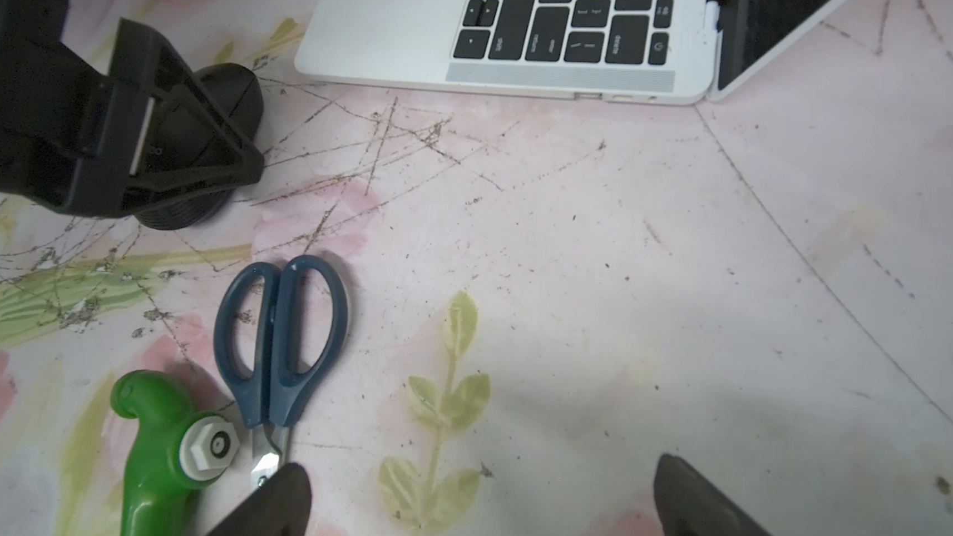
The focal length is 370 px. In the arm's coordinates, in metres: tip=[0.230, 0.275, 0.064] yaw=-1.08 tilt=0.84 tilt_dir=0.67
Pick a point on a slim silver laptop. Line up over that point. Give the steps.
Slim silver laptop: pixel (633, 22)
Going straight down, the gripper lands at: (507, 461)
Offset right in the picture ≈ 0.065 m
Offset up in the picture ≈ 0.177 m
Picture right, in the arm's axes = (cos(yaw), sin(yaw)) = (cos(-1.08), sin(-1.08)) = (0.471, -0.882)
Picture up, in the arm's axes = (-sin(yaw), cos(yaw)) = (0.882, 0.471)
Move = offset right * picture right + offset up * picture up = 0.065 * (0.471, -0.882) + 0.177 * (0.882, 0.471) = (0.187, 0.026) m
Goal = tip + move = (0.230, 0.275) + (0.187, 0.026) = (0.417, 0.301) m
Length of the move = sqrt(0.187^2 + 0.026^2) = 0.189 m
Already lined up (within 0.02 m)? 0.189 >= 0.02, so no
